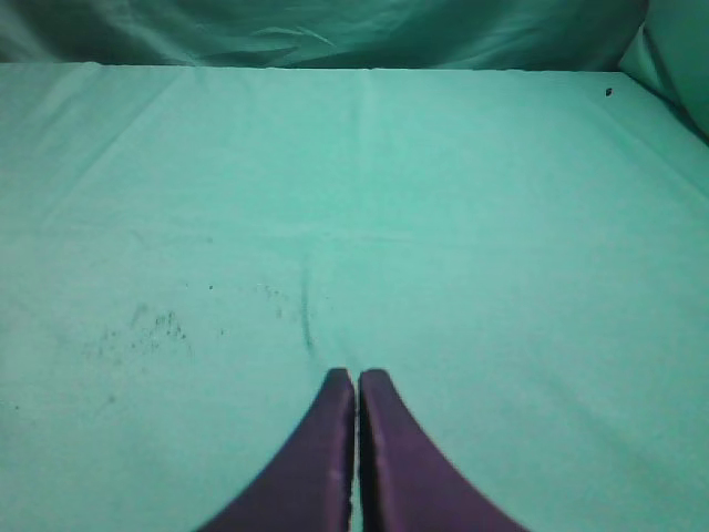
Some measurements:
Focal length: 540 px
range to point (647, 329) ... 12.8 inches
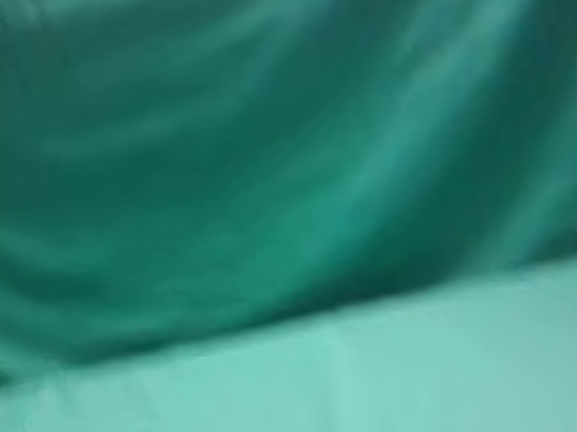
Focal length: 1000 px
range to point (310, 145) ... 29.2 inches
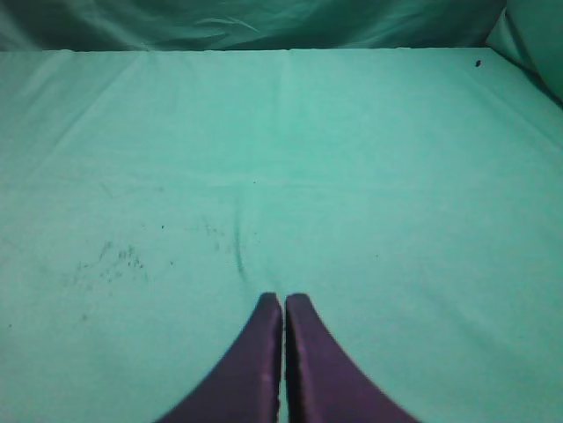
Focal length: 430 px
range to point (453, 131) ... 18.4 inches
